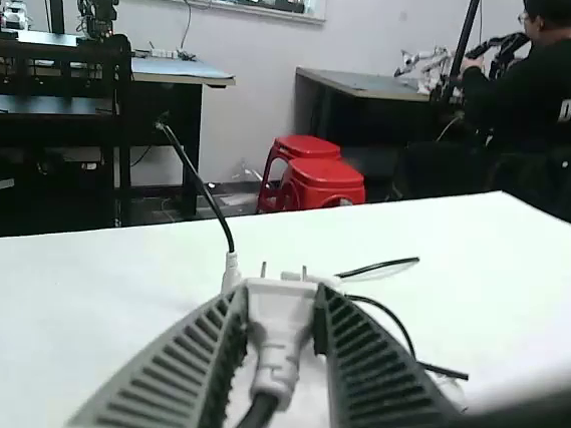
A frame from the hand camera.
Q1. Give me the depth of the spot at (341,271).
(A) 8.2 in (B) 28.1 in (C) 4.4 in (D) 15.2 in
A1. (D)

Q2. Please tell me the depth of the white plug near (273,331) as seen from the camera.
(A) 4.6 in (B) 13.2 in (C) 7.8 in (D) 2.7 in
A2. (A)

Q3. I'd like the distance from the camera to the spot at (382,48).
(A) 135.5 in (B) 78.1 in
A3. (B)

